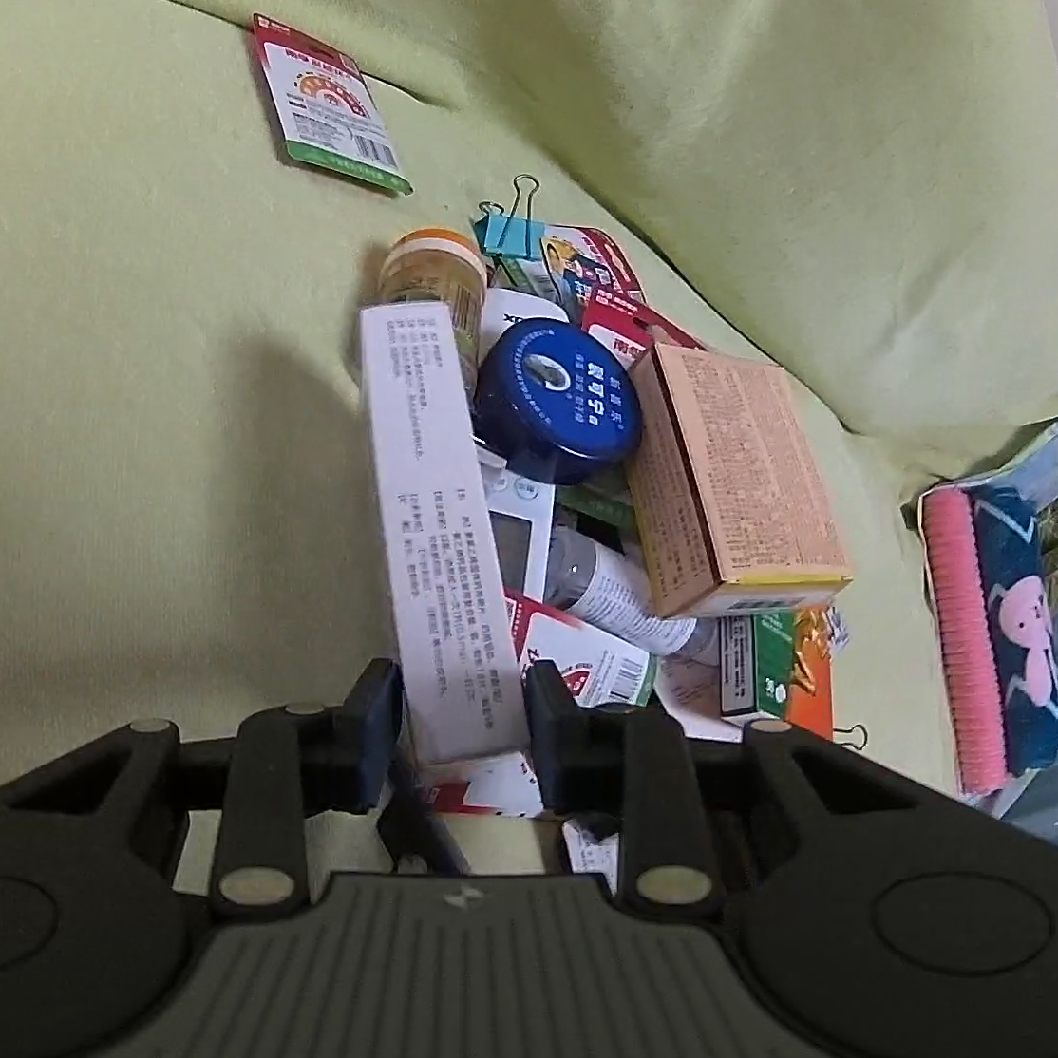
1. Suppose the orange-capped bottle at 433,273 and the tube swapped positions. From the camera's view, which side of the tube would the orange-capped bottle at 433,273 sit on, right or left?
Right.
2. The arm nudges the red blister card at 329,106 directly toward the tube. In which image direction does the red blister card at 329,106 move, left or right?
Right.
3. If the arm was aimed at the teal binder clip but stopped at the red blister card at 329,106, on which side of its target did it miss, left or right?
Left.
4. If the camera pans steadily, which direction, right or left, keeps the tan carton at 737,477 in view the longest?
Right.
